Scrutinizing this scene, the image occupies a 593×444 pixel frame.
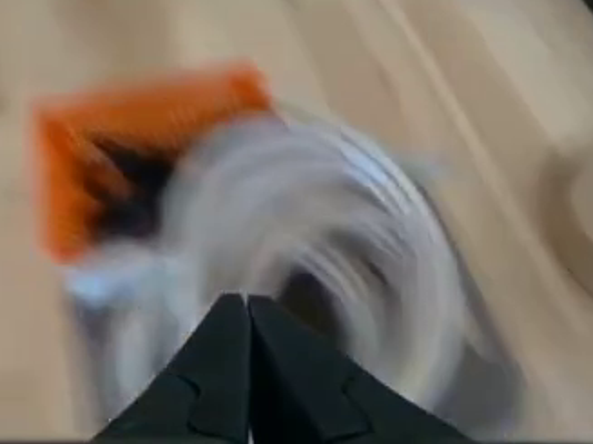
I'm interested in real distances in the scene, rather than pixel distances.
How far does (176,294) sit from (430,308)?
0.121 metres

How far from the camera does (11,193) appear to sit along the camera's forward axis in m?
0.389

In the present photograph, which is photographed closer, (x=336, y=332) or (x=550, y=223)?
(x=336, y=332)

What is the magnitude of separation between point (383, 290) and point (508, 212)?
170mm

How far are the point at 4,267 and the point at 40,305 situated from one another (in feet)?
0.127

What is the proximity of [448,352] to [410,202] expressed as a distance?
0.075 m

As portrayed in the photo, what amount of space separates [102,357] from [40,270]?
0.123m

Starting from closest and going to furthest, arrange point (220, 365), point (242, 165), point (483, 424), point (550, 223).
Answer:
point (220, 365), point (242, 165), point (483, 424), point (550, 223)

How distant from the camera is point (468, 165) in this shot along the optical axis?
0.442m

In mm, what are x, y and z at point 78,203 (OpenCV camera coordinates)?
(-144, -12, 373)

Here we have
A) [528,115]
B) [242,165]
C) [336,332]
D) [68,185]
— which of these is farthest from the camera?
[528,115]

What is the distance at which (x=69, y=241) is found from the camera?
0.342 meters

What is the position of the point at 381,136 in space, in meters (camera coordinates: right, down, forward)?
(0.060, -0.062, 0.445)

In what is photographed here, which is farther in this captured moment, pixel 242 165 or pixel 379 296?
pixel 379 296

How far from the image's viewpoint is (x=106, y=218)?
0.372m

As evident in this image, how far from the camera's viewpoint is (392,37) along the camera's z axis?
49.4cm

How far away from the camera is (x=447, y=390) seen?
29.7 centimetres

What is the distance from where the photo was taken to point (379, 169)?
0.952 feet

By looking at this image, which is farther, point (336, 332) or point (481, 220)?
point (481, 220)

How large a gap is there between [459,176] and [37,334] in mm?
304

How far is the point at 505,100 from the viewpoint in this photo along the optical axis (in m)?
0.473

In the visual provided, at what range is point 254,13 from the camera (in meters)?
0.493

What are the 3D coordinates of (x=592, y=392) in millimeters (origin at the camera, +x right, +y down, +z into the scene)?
(168, 99, 374)
